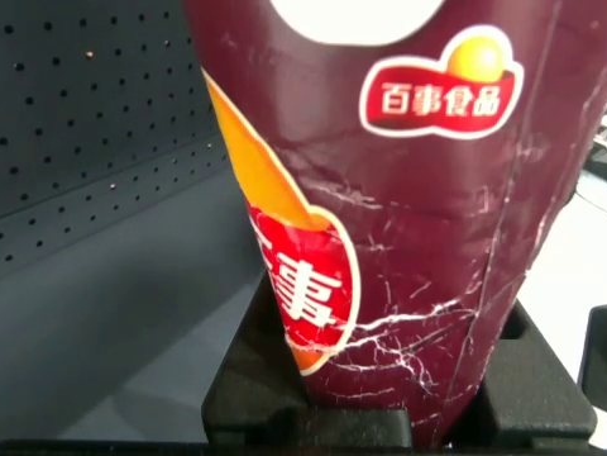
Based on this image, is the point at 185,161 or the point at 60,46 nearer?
the point at 60,46

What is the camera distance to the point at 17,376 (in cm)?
30.0

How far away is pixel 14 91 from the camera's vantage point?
1.008 feet

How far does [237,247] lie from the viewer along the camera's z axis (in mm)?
437

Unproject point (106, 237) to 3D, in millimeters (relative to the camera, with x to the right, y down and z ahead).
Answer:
(-185, 9, 416)

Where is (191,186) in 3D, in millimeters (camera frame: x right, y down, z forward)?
(-128, -48, 501)

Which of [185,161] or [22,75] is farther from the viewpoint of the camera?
[185,161]

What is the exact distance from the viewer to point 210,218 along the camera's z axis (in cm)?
46.4

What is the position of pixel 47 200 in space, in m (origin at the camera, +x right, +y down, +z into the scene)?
(-0.209, -0.022, 0.365)

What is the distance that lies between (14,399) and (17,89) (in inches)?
8.17

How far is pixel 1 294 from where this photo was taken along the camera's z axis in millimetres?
348

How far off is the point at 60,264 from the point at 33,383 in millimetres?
115

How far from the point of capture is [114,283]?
375 millimetres

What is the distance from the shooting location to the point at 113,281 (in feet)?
1.234

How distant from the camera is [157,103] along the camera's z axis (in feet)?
1.362

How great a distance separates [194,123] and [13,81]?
18.5 cm

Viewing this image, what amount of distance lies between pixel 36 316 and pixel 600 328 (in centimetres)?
53.5

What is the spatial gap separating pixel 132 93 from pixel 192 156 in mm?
113

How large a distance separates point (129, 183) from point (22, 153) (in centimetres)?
10.5

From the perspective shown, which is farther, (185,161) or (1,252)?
(185,161)

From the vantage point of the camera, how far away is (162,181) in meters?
0.462
